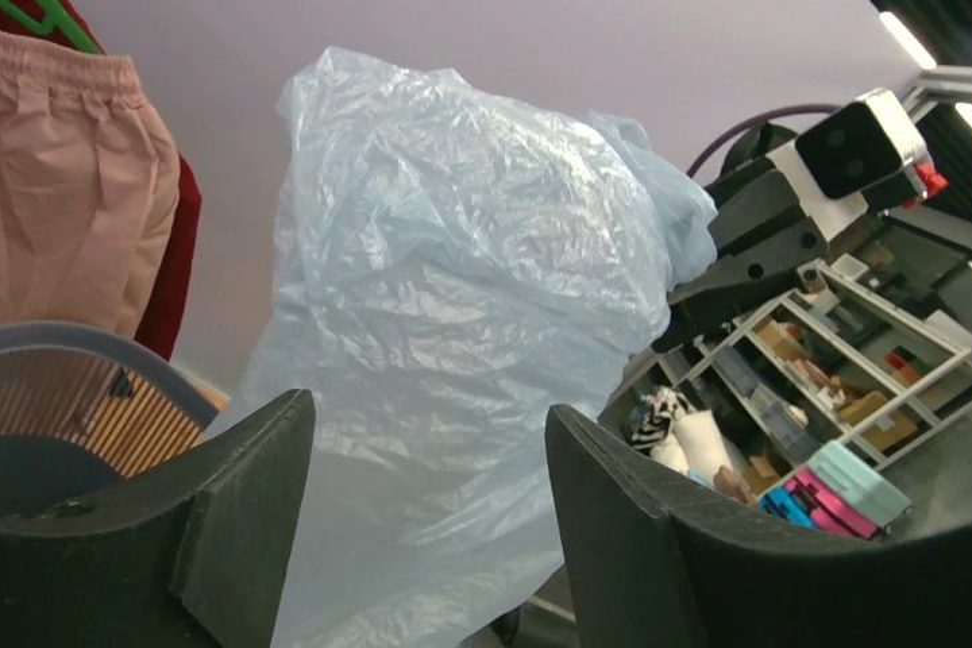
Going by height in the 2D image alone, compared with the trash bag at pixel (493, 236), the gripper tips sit lower.
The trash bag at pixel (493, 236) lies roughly 6.3 centimetres from the fingertips.
